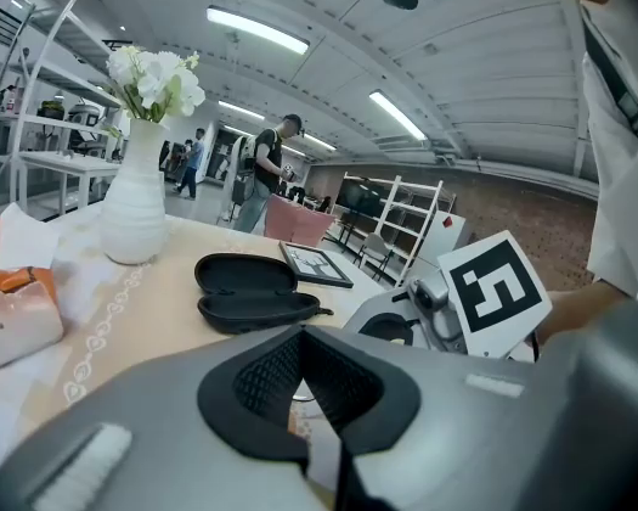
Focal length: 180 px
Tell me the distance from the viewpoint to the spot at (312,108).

roughly 318 centimetres

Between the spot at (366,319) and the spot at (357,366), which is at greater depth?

the spot at (366,319)

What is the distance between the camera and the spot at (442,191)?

roughly 293 centimetres

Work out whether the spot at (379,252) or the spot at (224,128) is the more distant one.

the spot at (224,128)

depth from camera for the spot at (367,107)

roughly 283 centimetres

